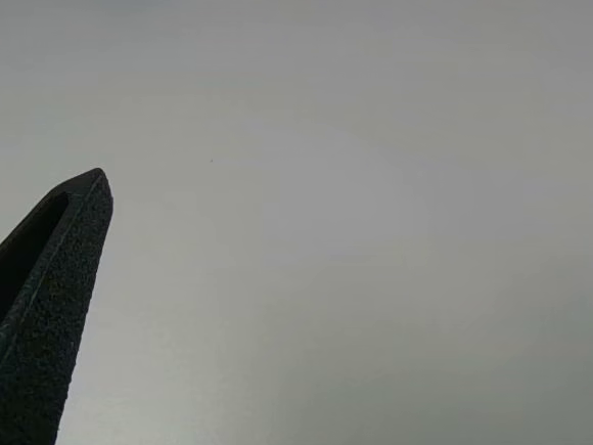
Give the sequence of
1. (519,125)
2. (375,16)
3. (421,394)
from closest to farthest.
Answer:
1. (421,394)
2. (519,125)
3. (375,16)

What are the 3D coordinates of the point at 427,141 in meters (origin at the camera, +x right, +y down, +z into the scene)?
(0.070, -0.043, 0.347)

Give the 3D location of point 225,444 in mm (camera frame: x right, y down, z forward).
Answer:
(-26, 81, 244)

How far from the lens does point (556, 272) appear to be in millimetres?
286

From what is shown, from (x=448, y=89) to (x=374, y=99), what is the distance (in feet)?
0.14

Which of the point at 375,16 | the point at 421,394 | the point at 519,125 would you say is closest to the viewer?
the point at 421,394

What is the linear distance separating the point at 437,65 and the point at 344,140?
0.09 metres

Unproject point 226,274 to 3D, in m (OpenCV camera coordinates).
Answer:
(-0.031, 0.023, 0.296)

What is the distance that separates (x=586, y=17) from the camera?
0.42m

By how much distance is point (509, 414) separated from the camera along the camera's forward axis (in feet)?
0.80

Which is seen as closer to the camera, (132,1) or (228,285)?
(228,285)

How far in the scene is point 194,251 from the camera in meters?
0.31

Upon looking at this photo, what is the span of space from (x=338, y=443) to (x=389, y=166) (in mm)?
148

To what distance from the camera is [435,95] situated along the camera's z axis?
1.225 ft

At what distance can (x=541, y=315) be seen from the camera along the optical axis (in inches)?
10.69

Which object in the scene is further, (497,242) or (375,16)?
(375,16)

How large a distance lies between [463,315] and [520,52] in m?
0.20

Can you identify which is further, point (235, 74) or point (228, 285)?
point (235, 74)

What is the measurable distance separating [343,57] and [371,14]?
0.165 feet

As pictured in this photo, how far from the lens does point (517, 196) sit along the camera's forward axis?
317 mm

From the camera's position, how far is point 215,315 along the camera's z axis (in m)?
0.28

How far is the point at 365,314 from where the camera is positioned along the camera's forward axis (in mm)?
277

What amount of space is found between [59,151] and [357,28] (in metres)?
0.20
